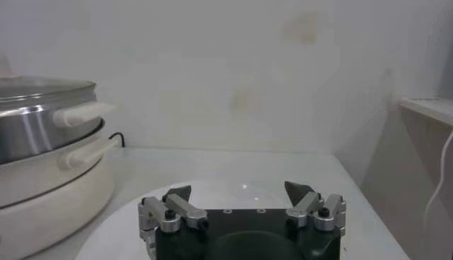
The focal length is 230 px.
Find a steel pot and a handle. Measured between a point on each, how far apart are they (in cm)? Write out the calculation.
Steel pot: at (51, 110), depth ≈ 30.6 cm
Handle: at (71, 116), depth ≈ 31.0 cm
Gap across the image ≈ 2.6 cm
Depth gap = 31.0 - 30.6 = 0.4 cm
Straight-line distance = √(gap across the image² + depth gap²) = √(2.6² + 0.4²) = 2.6 cm
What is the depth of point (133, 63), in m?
0.612
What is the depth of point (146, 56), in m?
0.601
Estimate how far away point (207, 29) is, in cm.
56.2
